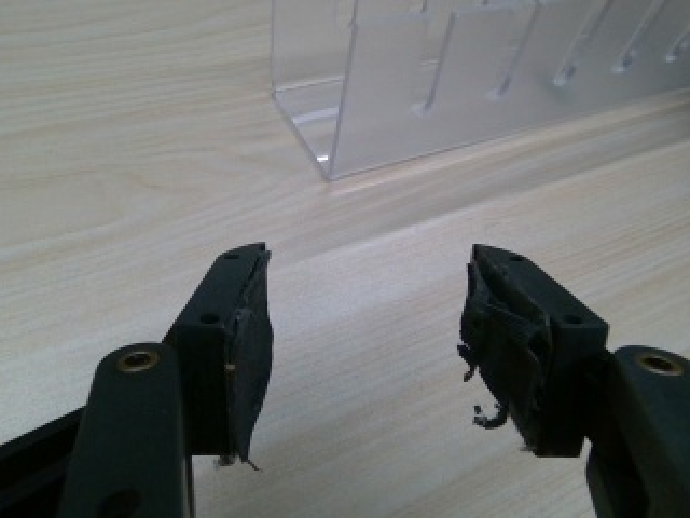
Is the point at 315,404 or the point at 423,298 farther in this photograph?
the point at 423,298

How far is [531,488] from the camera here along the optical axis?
0.14 meters

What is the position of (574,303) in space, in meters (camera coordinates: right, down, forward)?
(0.039, 0.008, 0.080)

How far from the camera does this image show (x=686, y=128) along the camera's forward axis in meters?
0.26

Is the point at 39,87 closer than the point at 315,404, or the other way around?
the point at 315,404

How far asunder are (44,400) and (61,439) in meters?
0.08

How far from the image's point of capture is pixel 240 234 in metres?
0.18

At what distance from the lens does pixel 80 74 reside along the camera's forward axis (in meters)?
0.22

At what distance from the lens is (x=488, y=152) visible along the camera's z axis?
0.736 feet

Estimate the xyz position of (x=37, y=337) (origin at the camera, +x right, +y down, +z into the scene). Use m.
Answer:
(-0.095, 0.024, 0.141)

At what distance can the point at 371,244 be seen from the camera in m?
0.18

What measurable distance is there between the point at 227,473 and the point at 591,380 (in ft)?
0.32

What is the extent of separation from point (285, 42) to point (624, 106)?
7.40 inches

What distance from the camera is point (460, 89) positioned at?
0.18m

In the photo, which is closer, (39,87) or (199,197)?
(199,197)

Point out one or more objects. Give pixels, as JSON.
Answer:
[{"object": "clear acrylic rack", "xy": [475, 87]}]

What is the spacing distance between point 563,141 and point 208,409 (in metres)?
0.23

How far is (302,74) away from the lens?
225 millimetres
